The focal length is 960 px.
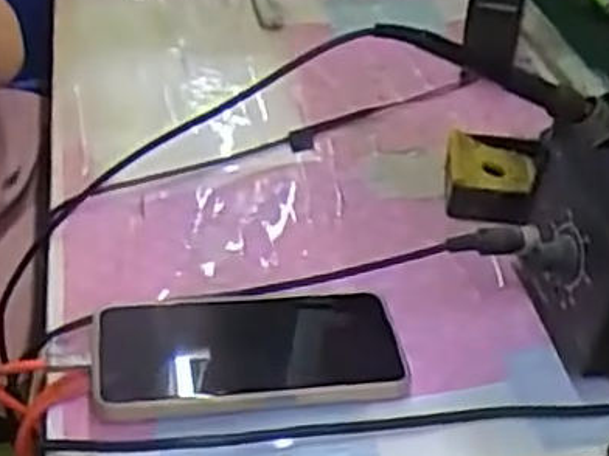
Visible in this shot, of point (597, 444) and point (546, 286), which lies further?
point (546, 286)

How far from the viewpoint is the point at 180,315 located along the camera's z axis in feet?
1.780

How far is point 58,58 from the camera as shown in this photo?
79.7 centimetres

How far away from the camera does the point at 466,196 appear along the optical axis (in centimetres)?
62.9

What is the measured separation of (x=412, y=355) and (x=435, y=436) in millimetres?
57

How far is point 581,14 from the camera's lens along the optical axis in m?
0.907

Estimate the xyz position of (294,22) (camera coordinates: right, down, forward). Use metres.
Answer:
(-0.009, -0.178, 0.822)

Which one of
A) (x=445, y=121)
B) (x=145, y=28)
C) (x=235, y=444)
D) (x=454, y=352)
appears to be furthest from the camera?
(x=145, y=28)

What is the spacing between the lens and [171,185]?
65.2cm

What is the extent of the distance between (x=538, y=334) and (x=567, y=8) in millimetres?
457

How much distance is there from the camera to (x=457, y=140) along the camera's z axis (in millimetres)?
661

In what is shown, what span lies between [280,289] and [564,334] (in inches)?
6.44

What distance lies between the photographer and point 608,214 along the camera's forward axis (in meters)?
0.494

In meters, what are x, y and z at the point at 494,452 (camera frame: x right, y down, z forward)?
(0.096, 0.114, 0.485)

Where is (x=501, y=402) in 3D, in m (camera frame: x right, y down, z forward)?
(0.106, 0.094, 0.513)

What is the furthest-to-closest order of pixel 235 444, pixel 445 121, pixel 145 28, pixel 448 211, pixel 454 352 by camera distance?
pixel 145 28 > pixel 445 121 > pixel 448 211 > pixel 454 352 > pixel 235 444

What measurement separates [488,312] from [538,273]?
0.126ft

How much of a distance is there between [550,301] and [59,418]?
27.9cm

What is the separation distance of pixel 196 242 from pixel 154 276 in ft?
0.115

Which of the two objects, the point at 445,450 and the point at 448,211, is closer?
the point at 445,450

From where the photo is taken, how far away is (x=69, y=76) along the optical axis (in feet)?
2.570

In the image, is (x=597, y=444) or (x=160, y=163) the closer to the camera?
(x=597, y=444)

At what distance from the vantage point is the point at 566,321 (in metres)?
0.526
